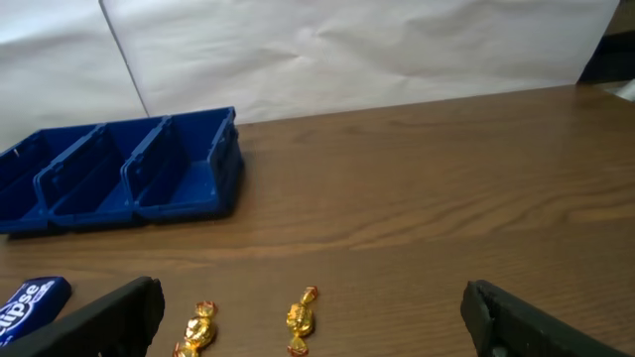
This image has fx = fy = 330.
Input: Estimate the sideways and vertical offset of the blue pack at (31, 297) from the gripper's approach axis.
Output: 10.0 inches to the left and 6.0 inches down
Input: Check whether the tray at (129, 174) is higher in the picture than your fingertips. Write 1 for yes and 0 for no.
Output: 1
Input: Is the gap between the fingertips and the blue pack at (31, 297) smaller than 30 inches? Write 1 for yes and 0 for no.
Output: 1
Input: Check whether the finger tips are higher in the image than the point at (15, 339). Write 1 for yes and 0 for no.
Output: 1
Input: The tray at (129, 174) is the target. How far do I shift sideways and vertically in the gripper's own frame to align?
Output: 8.2 inches to the left and 3.4 inches down
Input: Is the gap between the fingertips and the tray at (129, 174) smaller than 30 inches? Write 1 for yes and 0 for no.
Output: 1
